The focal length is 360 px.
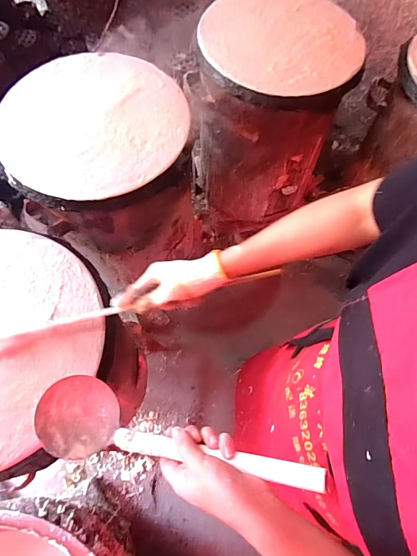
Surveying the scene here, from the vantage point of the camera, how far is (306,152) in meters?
0.97

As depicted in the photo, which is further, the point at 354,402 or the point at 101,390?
the point at 101,390

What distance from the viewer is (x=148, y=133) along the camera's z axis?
70.7 centimetres

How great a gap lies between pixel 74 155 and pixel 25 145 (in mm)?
106

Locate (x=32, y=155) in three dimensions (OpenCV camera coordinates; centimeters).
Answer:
(-33.3, -23.2, 68.7)

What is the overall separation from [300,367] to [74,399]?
0.29m

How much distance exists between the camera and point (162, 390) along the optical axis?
1339mm

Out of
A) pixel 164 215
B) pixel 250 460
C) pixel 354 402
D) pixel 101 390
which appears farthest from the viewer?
pixel 164 215

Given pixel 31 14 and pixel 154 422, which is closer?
pixel 154 422

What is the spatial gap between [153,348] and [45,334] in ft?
2.80

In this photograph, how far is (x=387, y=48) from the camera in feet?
4.93

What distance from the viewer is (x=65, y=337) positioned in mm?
541

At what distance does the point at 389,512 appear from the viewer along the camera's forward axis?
0.24m

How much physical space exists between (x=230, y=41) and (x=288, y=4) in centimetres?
20.4

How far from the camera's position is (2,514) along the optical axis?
57.5 cm

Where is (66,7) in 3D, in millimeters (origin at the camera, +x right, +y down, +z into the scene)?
(-714, -1360, 1840)

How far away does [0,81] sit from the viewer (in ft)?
3.94

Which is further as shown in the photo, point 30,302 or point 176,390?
point 176,390

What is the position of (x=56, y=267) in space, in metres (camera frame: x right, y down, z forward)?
(-0.249, -0.017, 0.592)

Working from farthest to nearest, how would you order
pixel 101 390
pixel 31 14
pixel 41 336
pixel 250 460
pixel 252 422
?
pixel 31 14
pixel 252 422
pixel 41 336
pixel 101 390
pixel 250 460

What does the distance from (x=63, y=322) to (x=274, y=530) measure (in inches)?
15.21

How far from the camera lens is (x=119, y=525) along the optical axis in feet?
3.41

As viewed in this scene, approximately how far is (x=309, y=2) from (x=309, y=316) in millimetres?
1076
